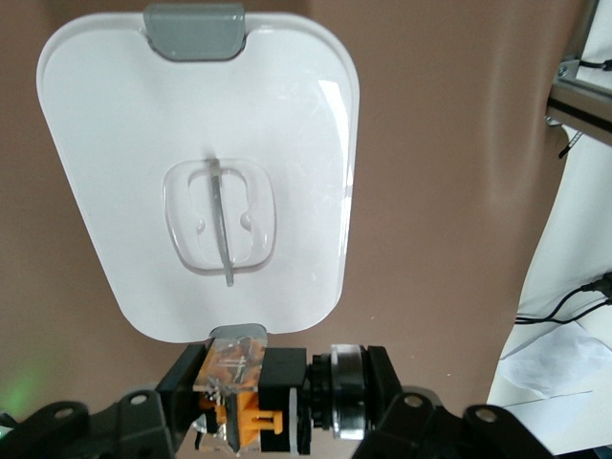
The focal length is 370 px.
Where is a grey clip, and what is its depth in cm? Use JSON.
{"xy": [185, 32], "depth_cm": 24.3}
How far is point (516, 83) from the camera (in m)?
0.456
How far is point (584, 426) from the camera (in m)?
1.118
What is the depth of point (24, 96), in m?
0.390
